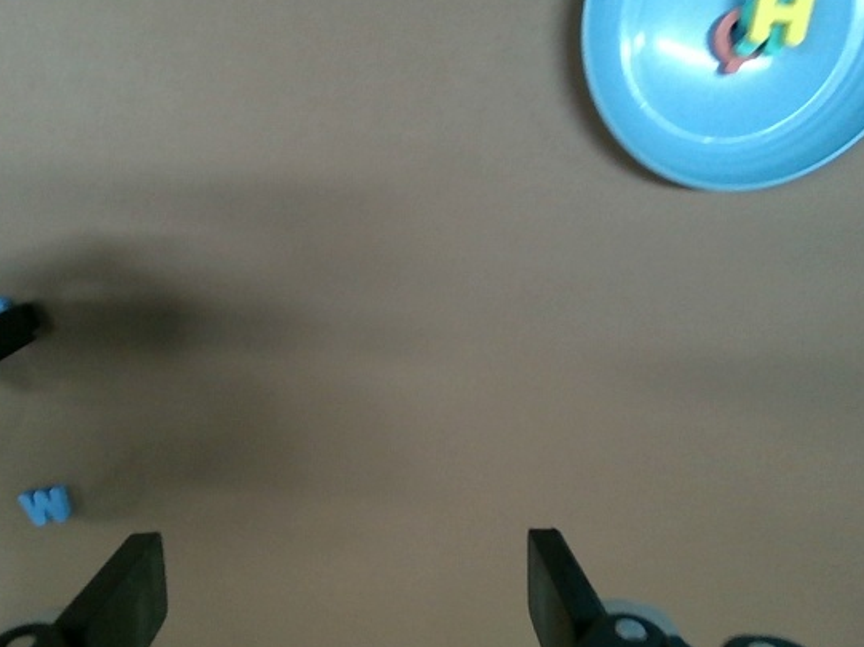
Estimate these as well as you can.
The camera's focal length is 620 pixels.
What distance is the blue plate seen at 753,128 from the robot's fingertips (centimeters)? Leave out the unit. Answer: 37.5
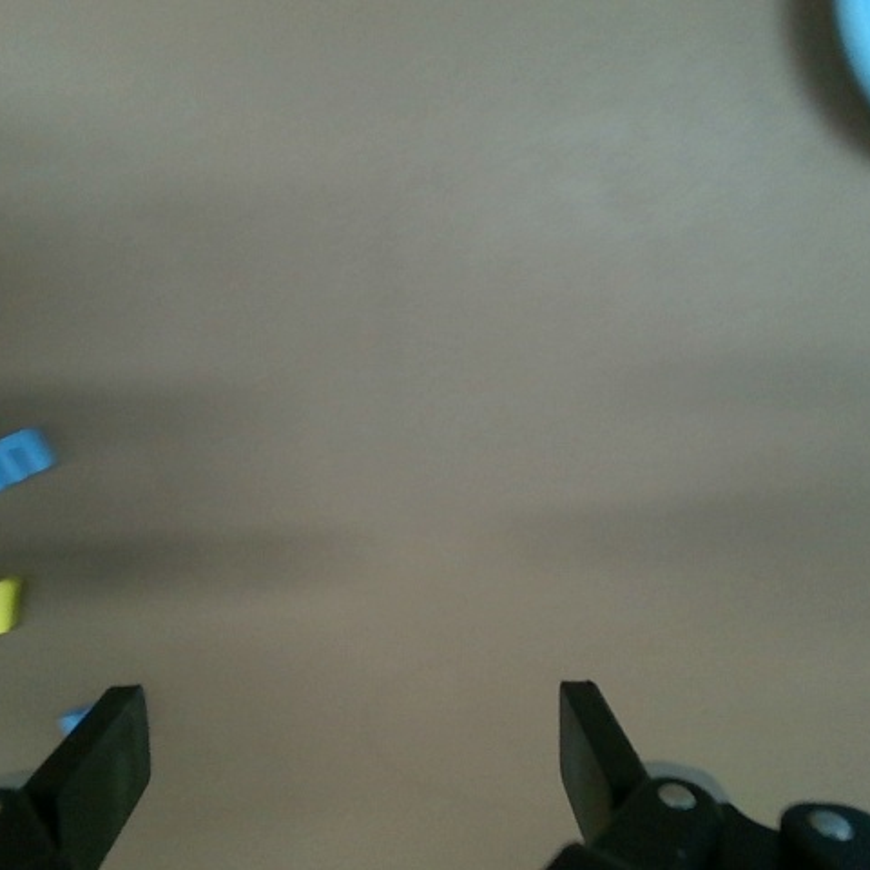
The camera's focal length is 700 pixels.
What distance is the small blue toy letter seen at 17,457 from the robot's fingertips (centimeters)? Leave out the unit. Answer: 28.1
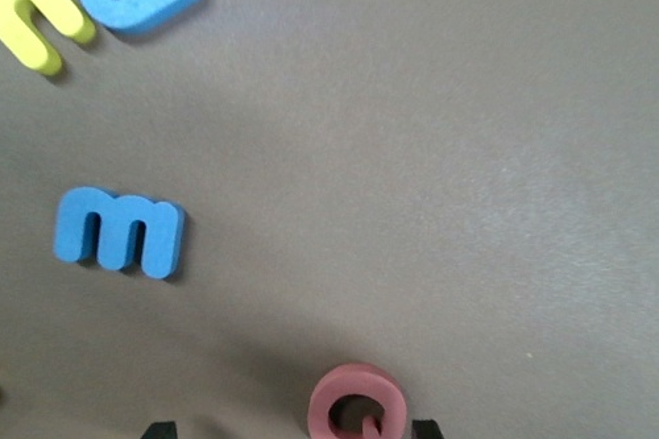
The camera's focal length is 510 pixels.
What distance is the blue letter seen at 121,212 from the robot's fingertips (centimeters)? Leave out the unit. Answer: 8.9
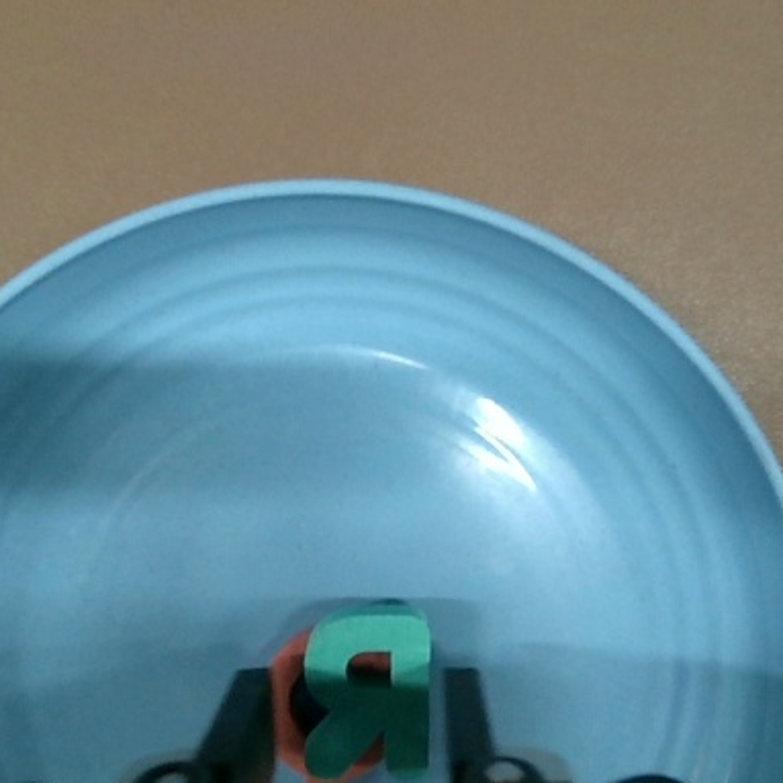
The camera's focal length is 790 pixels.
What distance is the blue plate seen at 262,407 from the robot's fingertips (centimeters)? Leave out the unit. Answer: 6.6
